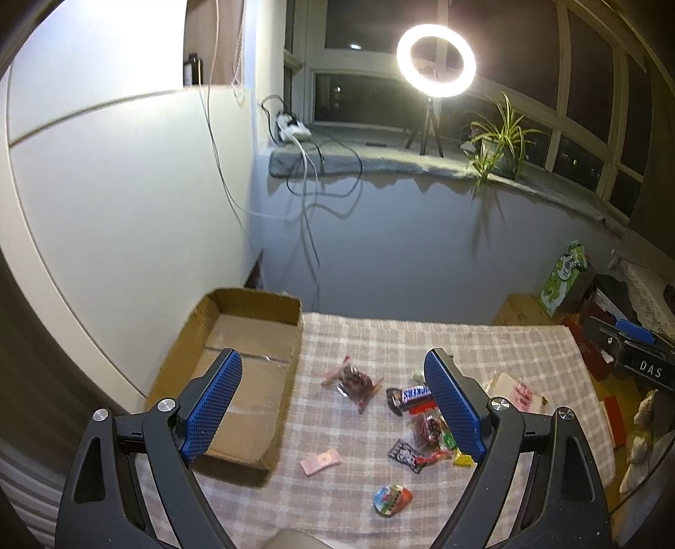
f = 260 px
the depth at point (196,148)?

around 36.9 centimetres

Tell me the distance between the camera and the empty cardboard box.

around 37.0 centimetres

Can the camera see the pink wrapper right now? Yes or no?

yes

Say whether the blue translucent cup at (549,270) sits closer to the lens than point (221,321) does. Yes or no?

no blue translucent cup in view

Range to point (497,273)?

around 85.2 centimetres

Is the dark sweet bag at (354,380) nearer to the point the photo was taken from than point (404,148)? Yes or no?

yes

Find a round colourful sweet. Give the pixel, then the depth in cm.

(392,499), 21.2 centimetres

